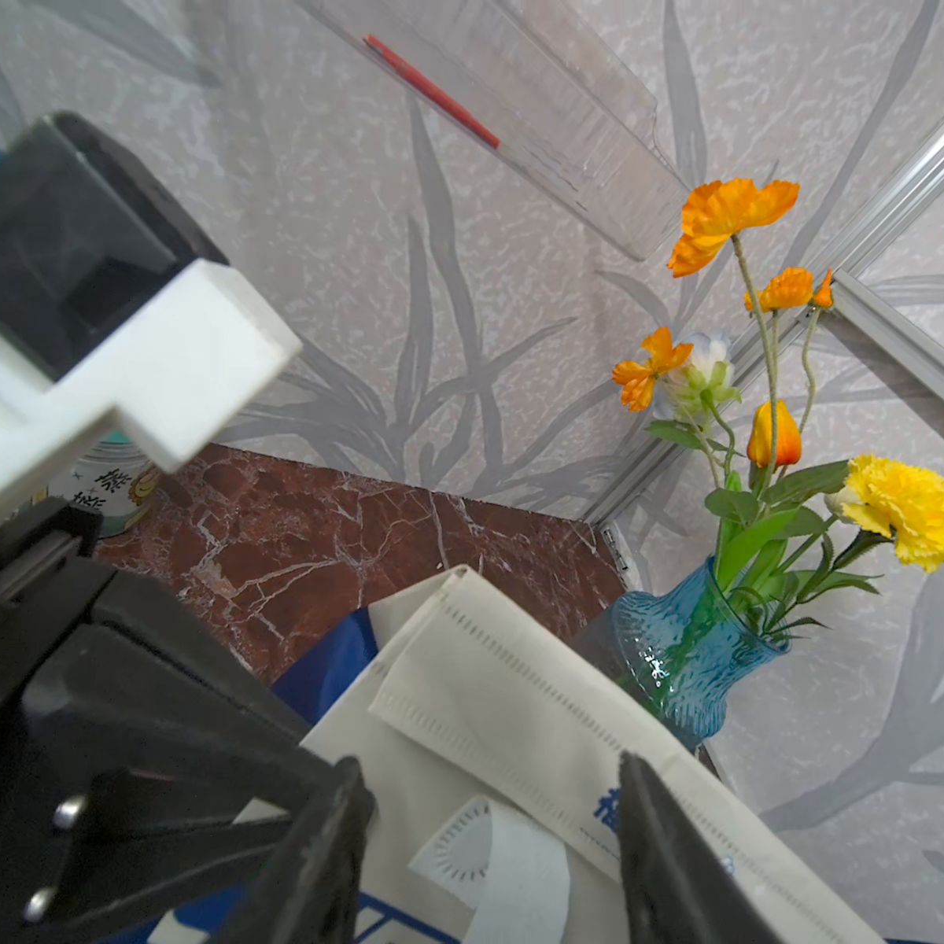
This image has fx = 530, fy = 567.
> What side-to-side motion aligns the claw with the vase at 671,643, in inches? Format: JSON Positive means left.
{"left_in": -5.6}
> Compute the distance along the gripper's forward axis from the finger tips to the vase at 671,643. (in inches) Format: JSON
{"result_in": 10.3}
